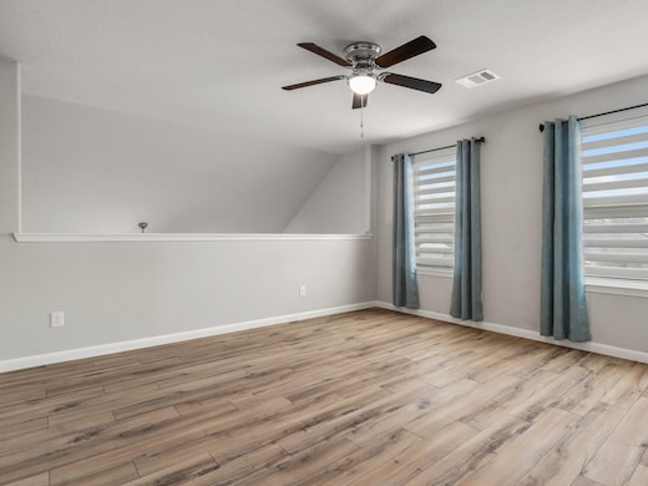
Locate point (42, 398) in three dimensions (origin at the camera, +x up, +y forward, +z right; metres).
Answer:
(-1.00, 2.58, -1.80)

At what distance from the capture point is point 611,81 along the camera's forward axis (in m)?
3.08

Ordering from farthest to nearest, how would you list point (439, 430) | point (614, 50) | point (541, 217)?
point (541, 217) → point (614, 50) → point (439, 430)

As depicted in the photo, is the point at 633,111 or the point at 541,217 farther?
the point at 541,217

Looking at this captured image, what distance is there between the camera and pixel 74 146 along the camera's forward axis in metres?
4.48

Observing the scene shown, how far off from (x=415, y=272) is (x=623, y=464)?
3328 millimetres

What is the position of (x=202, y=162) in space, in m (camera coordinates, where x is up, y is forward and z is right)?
(1.12, 5.36, -1.67)

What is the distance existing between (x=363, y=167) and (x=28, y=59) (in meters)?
3.99

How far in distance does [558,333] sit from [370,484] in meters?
2.69

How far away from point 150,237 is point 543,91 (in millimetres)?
3893

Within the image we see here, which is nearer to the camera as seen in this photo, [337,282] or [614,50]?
[614,50]

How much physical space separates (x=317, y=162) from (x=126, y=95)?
310 cm

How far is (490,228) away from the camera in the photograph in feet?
13.5

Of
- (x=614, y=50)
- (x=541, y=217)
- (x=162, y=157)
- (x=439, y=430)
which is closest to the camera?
(x=439, y=430)

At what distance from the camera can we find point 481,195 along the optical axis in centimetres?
417

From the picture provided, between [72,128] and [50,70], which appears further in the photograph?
[72,128]

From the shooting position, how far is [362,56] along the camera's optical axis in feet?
8.45

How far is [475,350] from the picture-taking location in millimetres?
3406

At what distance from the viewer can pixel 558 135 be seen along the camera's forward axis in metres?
3.39

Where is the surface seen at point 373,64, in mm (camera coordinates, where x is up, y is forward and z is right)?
(1222, 2558, 342)

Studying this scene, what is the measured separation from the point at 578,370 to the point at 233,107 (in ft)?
13.0

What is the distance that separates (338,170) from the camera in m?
6.34

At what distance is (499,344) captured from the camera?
11.8 ft
